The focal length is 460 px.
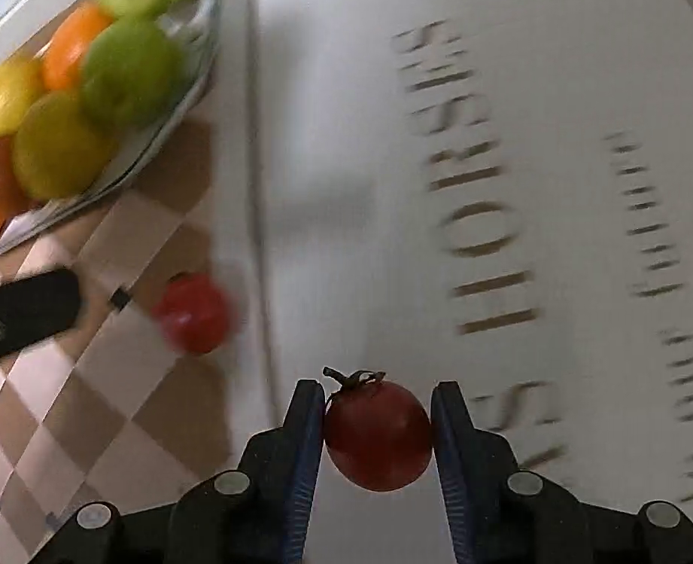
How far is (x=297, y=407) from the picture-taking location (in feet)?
0.355

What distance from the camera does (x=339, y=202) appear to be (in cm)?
18.3

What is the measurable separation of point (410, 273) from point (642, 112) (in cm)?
11.5

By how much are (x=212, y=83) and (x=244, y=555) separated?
0.224 m

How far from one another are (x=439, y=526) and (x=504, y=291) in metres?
0.086

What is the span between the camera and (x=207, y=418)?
184 millimetres

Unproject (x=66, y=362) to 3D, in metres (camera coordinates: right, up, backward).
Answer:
(-0.156, -0.045, -0.222)

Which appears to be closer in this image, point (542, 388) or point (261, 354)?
point (542, 388)

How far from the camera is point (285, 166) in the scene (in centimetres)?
19.6

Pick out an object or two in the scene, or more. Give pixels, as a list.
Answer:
- glass fruit plate (140, 144)
- stem (356, 379)

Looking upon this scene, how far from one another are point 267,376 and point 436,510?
8.1cm

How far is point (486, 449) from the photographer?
0.297 feet

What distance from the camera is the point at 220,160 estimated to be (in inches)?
8.25

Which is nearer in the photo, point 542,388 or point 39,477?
point 542,388

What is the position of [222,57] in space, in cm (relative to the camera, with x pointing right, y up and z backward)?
(-6.9, 12.1, -22.6)

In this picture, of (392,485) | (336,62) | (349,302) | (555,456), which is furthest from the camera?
(336,62)

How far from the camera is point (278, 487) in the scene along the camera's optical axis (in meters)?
0.081

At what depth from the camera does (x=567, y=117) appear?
0.158m
